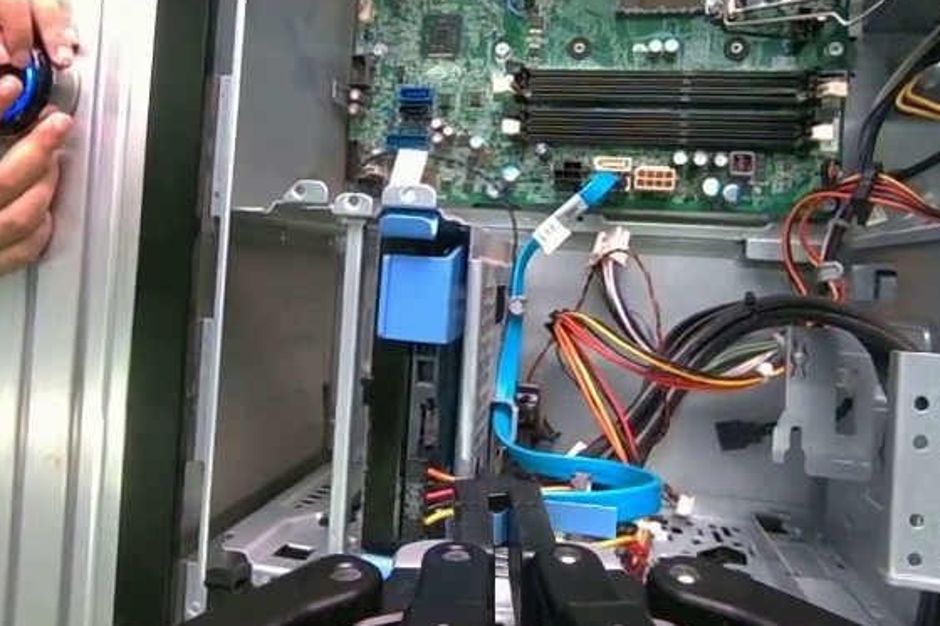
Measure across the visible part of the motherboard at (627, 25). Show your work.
Real span ≈ 24.1 cm
Edge pixels: (358, 21), (846, 30)
Span in the image = √((846 - 358)² + (30 - 21)²) = 488 px
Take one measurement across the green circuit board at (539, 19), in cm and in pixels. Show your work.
Real span ≈ 24.0 cm
Edge pixels: (359, 11), (844, 33)
Span in the image = √((844 - 359)² + (33 - 11)²) = 485 px
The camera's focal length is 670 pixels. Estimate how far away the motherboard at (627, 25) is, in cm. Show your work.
Depth = focal length × real span / span in the image = 670 × 24.1 / 488 = 33.1 cm
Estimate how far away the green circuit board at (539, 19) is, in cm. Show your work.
Depth = focal length × real span / span in the image = 670 × 24.0 / 485 = 33.2 cm
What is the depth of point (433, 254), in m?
0.209
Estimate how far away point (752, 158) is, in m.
0.310
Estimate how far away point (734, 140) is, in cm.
31.2
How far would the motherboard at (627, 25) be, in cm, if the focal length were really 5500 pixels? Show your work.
Depth = focal length × real span / span in the image = 5500 × 24.1 / 488 = 271.6 cm
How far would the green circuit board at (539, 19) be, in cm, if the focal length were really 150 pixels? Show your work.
Depth = focal length × real span / span in the image = 150 × 24.0 / 485 = 7.4 cm
